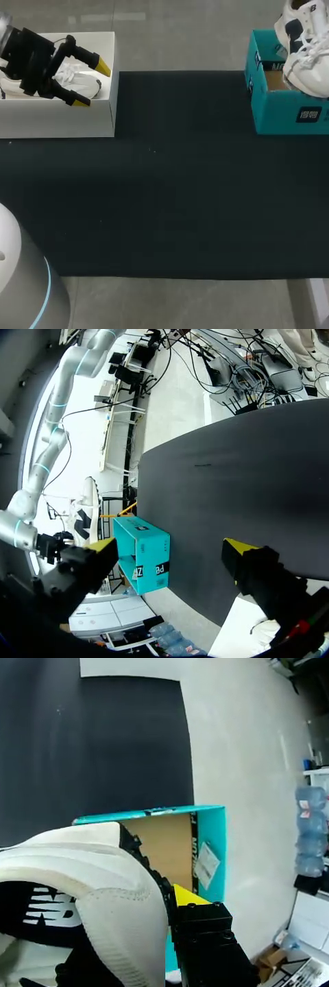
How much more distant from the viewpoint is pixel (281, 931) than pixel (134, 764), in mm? About 1688 millimetres further away.
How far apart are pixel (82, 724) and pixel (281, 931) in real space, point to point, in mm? I'd say 3354 millimetres.
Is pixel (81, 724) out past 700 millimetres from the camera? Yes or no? No
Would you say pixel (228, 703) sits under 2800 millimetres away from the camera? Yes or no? Yes
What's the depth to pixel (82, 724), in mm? I'd say 387 millimetres.
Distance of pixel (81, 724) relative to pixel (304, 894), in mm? About 3045 millimetres.
